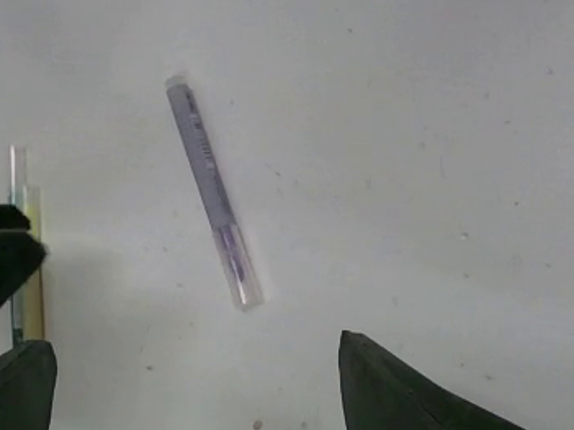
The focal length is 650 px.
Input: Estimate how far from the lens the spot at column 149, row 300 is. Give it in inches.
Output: 12.9 inches
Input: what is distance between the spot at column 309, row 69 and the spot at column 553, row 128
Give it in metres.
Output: 0.102 metres
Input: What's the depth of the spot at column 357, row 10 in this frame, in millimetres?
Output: 276 millimetres
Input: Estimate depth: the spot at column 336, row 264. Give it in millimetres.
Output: 275 millimetres
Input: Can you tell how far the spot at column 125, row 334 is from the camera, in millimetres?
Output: 336 millimetres
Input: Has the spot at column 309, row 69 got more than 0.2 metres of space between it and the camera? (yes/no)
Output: Yes
